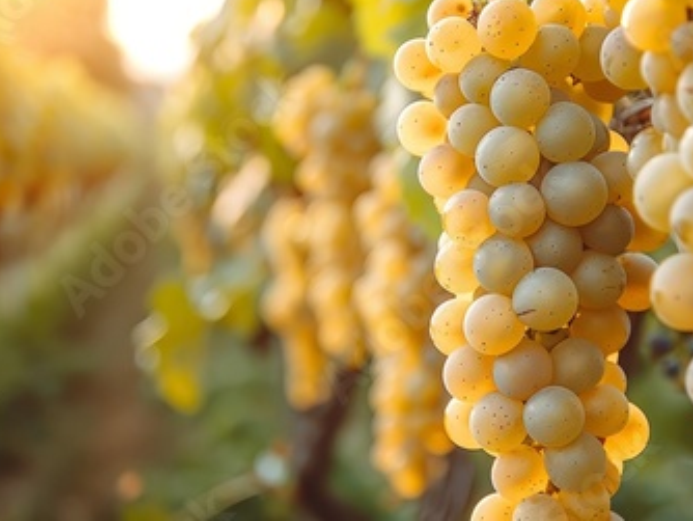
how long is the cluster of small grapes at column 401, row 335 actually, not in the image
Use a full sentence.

The real-world length of the cluster of small grapes at column 401, row 335 comes to approximately 14.4 centimetres.

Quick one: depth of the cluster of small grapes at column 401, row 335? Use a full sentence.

As far as I can tell, the cluster of small grapes at column 401, row 335 is 69.3 centimetres from the camera.

